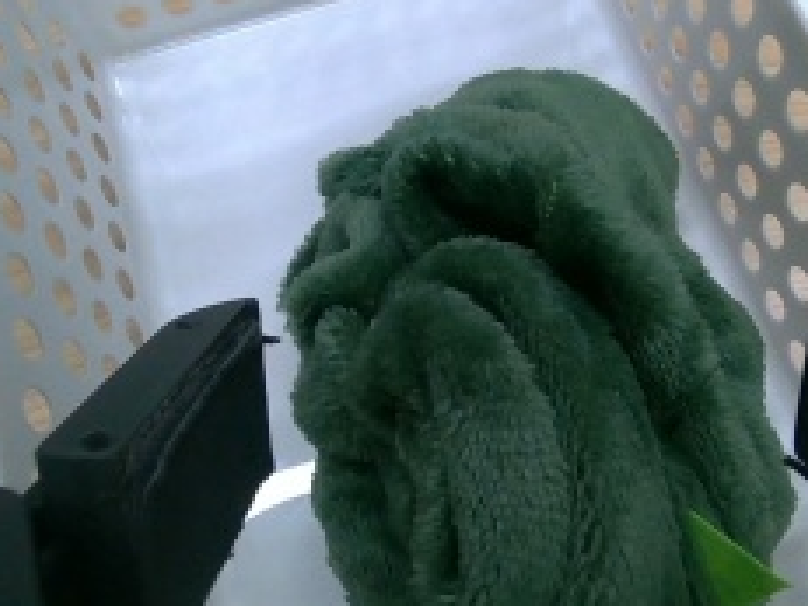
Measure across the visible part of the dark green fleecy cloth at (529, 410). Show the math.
Real size ≈ 9.5 cm
Edges: (321, 454), (759, 362)
Size in pixels = √((759 - 321)² + (454 - 362)²) = 448 px
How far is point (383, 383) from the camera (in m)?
0.12
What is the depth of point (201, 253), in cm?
21.4
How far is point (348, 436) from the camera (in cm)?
14.2
